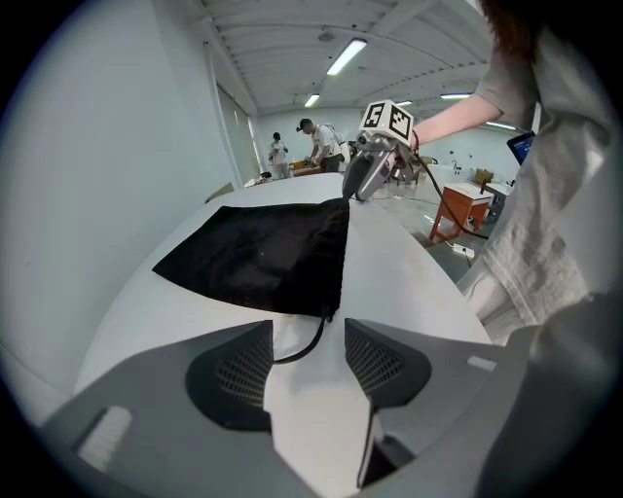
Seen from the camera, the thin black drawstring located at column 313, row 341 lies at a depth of 108 mm.
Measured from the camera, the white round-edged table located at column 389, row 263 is 162 mm away.
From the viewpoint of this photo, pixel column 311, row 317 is 125 mm away.
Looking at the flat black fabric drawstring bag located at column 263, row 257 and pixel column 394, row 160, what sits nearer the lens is the flat black fabric drawstring bag located at column 263, row 257.
